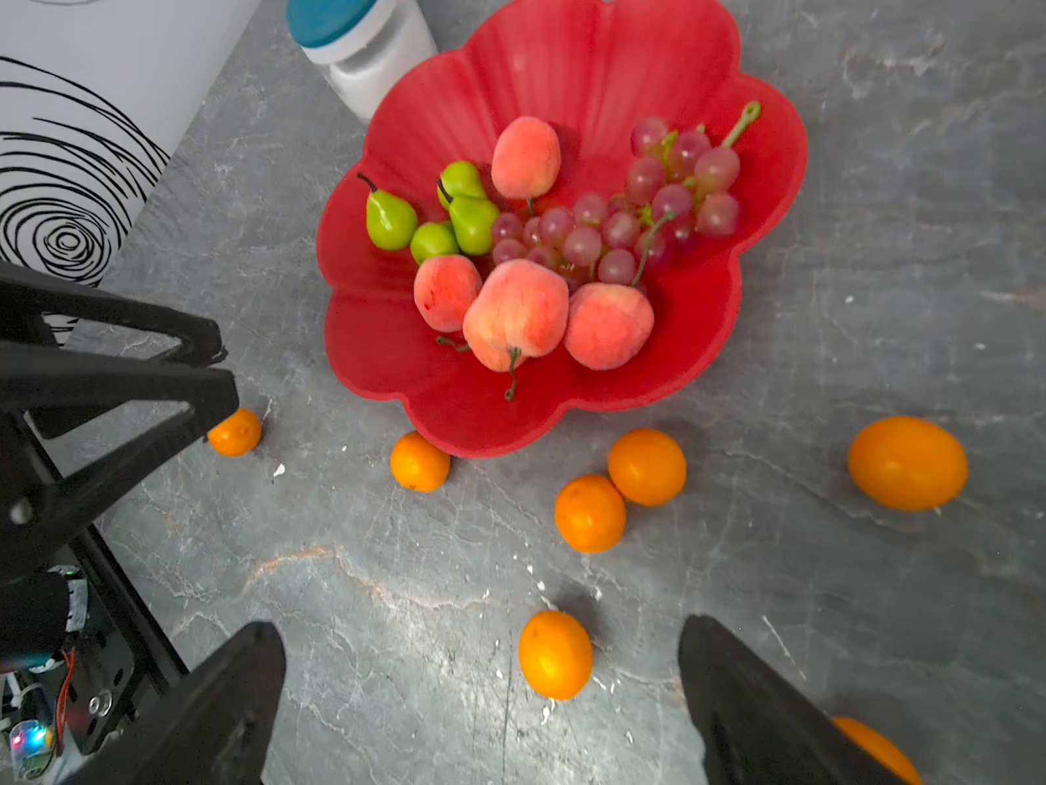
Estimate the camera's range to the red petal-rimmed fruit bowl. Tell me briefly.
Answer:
25.8 centimetres, roughly.
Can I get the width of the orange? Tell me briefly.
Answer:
3.2 centimetres or so.
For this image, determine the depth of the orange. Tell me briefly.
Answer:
Looks like 18.3 centimetres.
